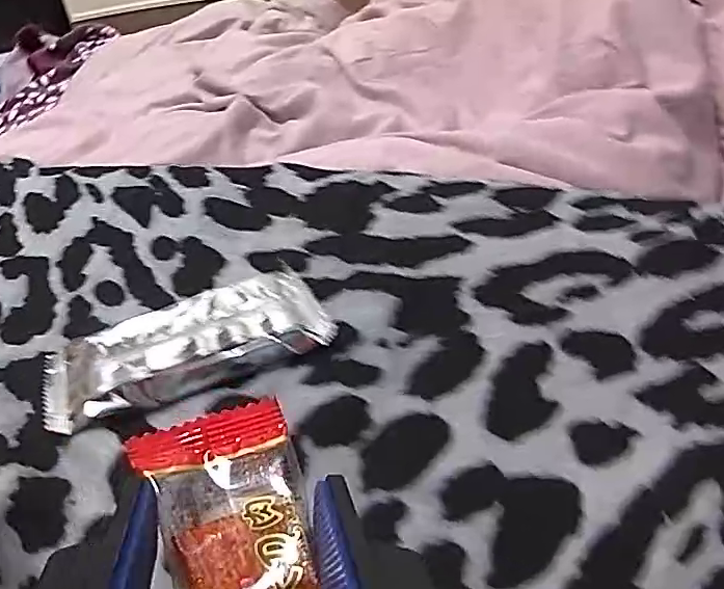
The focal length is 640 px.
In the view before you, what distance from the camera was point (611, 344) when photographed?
0.651 feet

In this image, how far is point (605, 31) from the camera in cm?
57.6

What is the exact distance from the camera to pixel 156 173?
0.300 m

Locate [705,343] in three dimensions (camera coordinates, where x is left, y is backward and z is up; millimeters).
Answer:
(-117, -193, -14)

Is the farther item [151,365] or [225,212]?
[225,212]

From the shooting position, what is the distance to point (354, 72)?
2.326ft

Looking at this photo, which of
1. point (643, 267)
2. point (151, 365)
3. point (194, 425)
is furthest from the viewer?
point (643, 267)

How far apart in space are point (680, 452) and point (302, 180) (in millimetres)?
193

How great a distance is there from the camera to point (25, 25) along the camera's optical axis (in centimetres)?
120.4

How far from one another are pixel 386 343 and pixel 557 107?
0.428m

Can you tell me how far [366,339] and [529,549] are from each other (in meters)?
0.088

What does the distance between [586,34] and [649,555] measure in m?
0.566

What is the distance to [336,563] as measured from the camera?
3.65 inches

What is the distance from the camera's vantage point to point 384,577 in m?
0.087

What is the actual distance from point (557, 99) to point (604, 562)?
503mm

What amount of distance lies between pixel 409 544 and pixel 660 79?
560mm

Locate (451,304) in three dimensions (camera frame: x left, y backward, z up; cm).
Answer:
(-3.1, -21.9, -0.3)

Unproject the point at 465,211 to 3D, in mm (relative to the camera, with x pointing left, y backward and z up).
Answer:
(-43, -257, 34)

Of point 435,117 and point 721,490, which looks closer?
point 721,490

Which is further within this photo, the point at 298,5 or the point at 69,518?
the point at 298,5

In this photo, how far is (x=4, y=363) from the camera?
0.213m

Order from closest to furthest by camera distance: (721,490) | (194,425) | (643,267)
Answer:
(194,425)
(721,490)
(643,267)

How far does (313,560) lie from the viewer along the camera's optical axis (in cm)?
11.6
